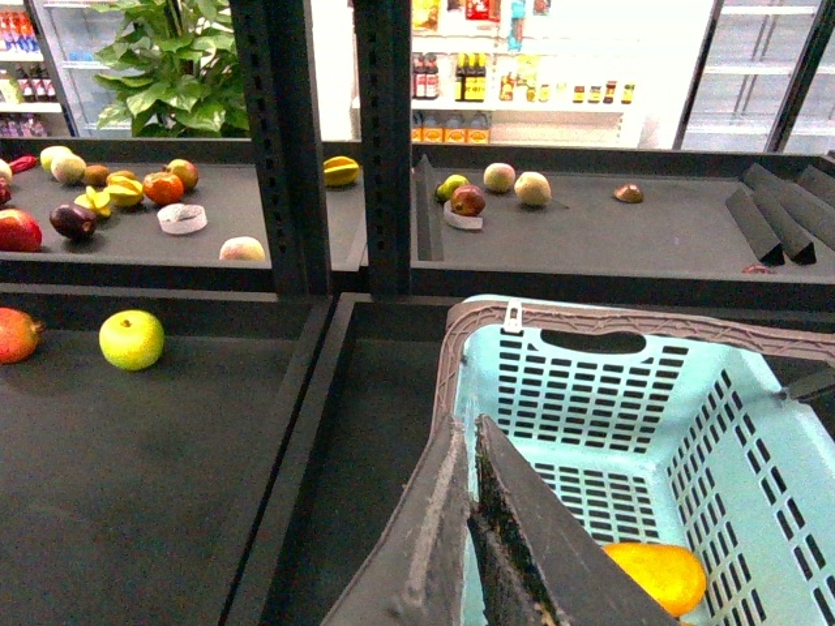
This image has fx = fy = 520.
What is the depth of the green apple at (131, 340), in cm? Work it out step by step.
Actual span ≈ 8.9 cm
Opposite edges: (131, 309), (131, 371)
Apparent span = 371 - 309 = 62 px
Depth = focal length × actual span / apparent span = 520 × 8.9 / 62 = 74.6 cm
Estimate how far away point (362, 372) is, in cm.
75.1
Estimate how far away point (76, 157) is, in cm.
137.4
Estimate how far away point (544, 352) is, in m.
0.549
